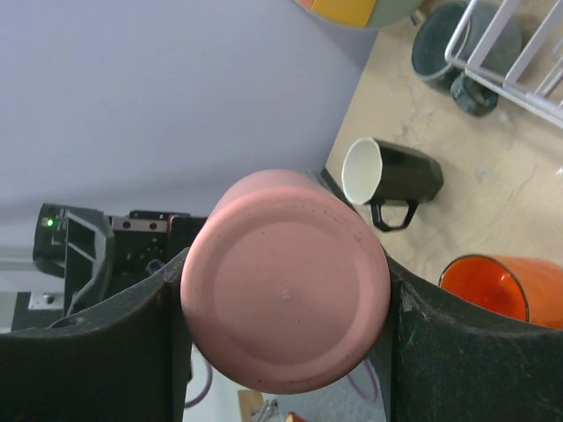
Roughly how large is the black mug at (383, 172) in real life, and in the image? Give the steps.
True size ≈ 11.5 cm
Endpoints: (352, 143), (417, 204)
Size in pixels = sqrt((417 - 352)^2 + (204 - 143)^2) = 89 px
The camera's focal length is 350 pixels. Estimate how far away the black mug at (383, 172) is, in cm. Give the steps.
Depth = focal length * true size / size in pixels = 350 * 11.5 / 89 = 45.2 cm
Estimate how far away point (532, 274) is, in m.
0.291
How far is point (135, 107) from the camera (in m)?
0.619
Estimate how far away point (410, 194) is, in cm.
43.1
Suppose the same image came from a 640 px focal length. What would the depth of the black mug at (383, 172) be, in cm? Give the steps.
Depth = focal length * true size / size in pixels = 640 * 11.5 / 89 = 82.7 cm
